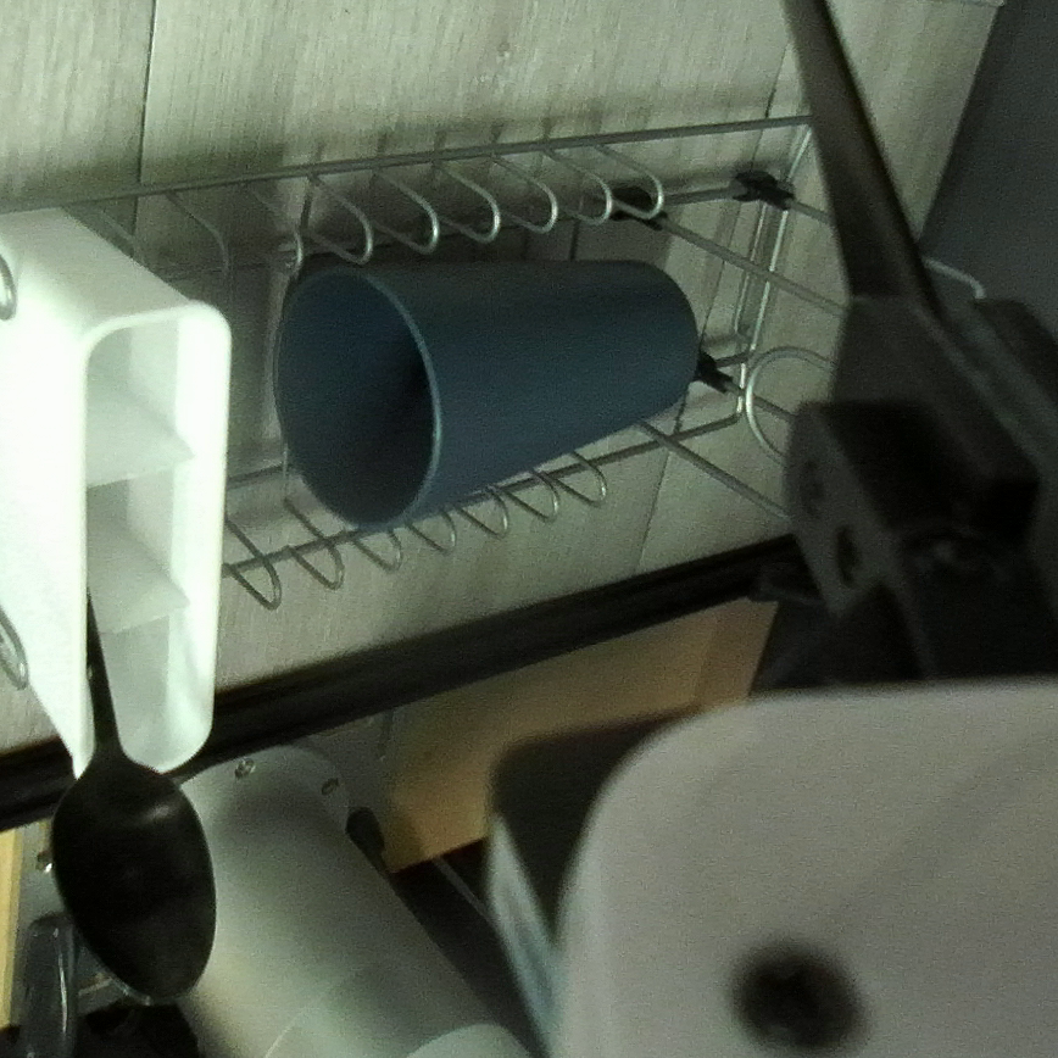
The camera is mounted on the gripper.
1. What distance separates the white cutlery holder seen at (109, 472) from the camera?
about 35.3 centimetres
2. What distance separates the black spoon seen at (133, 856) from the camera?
about 34.6 centimetres
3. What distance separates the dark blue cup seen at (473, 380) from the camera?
about 42.3 centimetres
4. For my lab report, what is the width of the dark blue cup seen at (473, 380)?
about 7.9 centimetres
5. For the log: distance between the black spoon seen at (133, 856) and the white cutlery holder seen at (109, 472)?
about 10.1 centimetres
